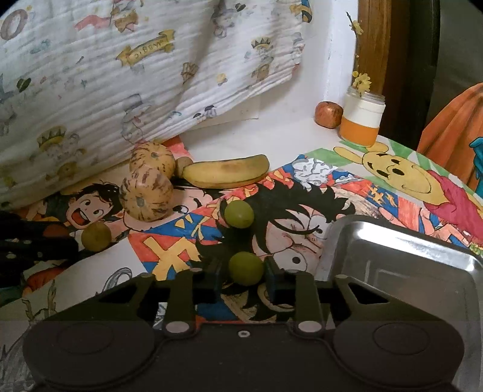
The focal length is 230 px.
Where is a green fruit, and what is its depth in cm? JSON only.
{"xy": [245, 267], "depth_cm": 14.8}
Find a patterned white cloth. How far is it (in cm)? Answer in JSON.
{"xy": [96, 79], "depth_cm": 17.1}
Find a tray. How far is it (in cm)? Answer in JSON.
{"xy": [363, 253], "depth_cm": 17.9}
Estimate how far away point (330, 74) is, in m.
0.44
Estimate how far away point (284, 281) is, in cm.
9.5
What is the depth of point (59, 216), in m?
0.20
